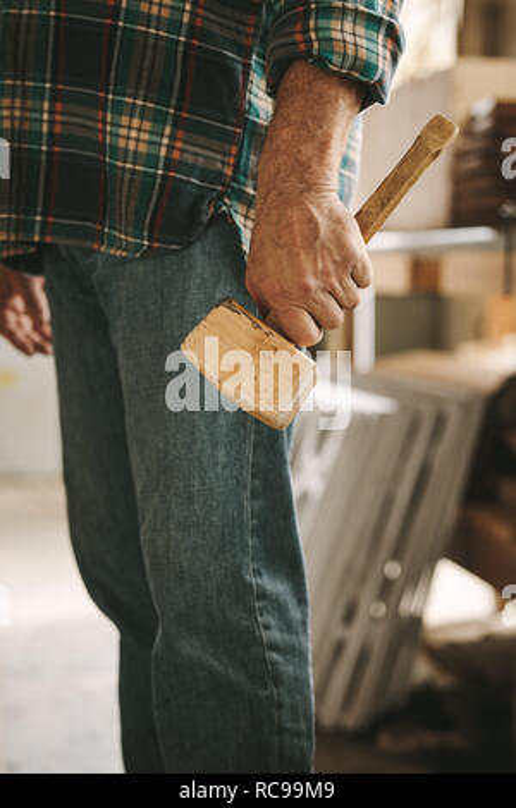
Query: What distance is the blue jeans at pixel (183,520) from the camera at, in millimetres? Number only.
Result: 1137
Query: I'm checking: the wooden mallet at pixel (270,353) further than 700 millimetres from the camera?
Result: yes
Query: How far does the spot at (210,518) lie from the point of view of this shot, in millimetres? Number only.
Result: 1136
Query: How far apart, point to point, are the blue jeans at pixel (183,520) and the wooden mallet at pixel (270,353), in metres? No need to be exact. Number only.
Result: 0.19
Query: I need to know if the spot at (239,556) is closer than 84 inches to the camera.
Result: yes
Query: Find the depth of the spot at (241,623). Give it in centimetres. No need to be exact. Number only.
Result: 114
